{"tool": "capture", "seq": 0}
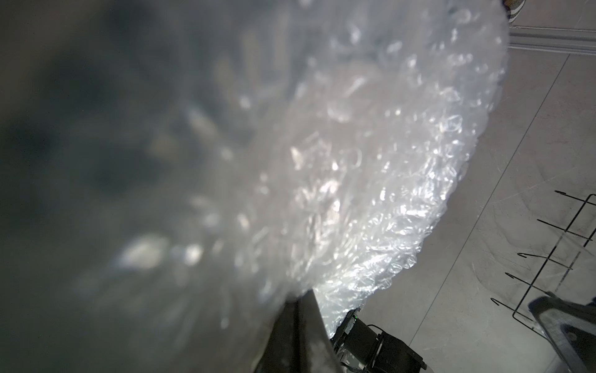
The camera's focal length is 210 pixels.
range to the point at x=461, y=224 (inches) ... 25
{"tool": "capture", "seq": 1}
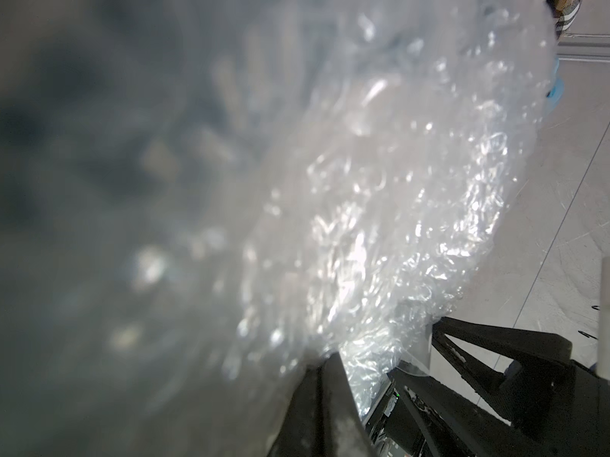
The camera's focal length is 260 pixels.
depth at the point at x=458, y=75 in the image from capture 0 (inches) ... 3
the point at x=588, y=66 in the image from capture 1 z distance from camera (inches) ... 21
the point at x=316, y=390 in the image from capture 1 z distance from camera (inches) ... 3
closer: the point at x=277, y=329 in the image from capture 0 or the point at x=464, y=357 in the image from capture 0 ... point at x=277, y=329 in the image from capture 0
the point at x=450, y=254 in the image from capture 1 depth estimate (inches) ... 5
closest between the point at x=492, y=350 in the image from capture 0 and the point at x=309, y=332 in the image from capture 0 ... point at x=309, y=332 in the image from capture 0
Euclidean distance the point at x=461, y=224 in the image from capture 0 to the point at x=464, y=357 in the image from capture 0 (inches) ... 15
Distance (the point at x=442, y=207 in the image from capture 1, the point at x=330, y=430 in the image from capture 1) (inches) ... 3
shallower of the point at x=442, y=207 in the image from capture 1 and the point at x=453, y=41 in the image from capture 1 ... point at x=453, y=41 in the image from capture 1
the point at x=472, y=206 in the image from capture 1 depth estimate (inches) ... 4
